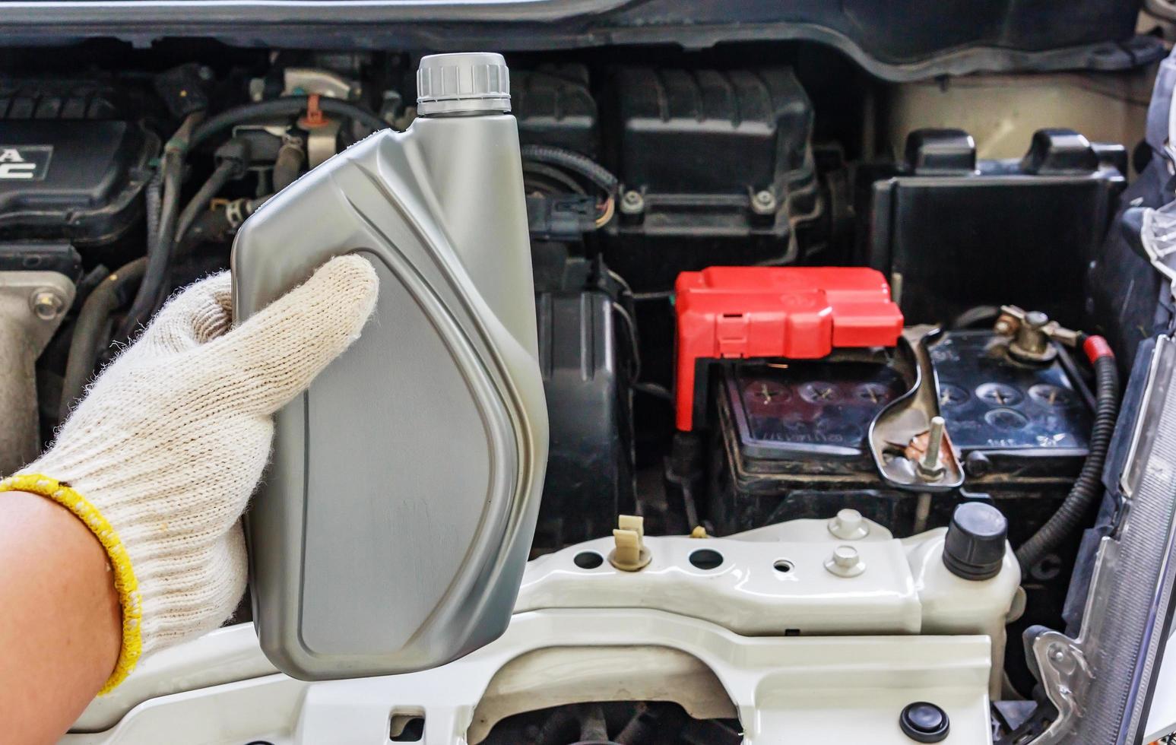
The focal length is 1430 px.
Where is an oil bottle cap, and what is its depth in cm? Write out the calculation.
Position in the image: (462, 84)
Endpoints: (416, 87), (509, 81)
Size in the image = sqrt((509 - 416)^2 + (87 - 81)^2) = 93 px
True size ≈ 3.5 cm
Depth = focal length * true size / size in the image = 1430 * 3.5 / 93 = 53.8 cm
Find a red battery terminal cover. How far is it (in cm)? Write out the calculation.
Position in the image: (775, 318)
Endpoints: (679, 334), (888, 296)
Size in the image = sqrt((888 - 679)^2 + (334 - 296)^2) = 212 px
True size ≈ 11.6 cm
Depth = focal length * true size / size in the image = 1430 * 11.6 / 212 = 78.2 cm
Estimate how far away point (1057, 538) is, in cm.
72.1
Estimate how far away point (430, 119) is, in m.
0.546
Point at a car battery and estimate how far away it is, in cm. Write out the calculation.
Position in the image: (838, 408)
Endpoints: (711, 451), (1088, 426)
Size in the image = sqrt((1088 - 711)^2 + (451 - 426)^2) = 378 px
True size ≈ 19.8 cm
Depth = focal length * true size / size in the image = 1430 * 19.8 / 378 = 74.9 cm
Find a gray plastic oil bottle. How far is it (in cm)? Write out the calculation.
Position in the image: (402, 397)
Endpoints: (374, 670), (445, 58)
Size in the image = sqrt((445 - 374)^2 + (670 - 58)^2) = 616 px
True size ≈ 24.4 cm
Depth = focal length * true size / size in the image = 1430 * 24.4 / 616 = 56.6 cm
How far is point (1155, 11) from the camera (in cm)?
82.7
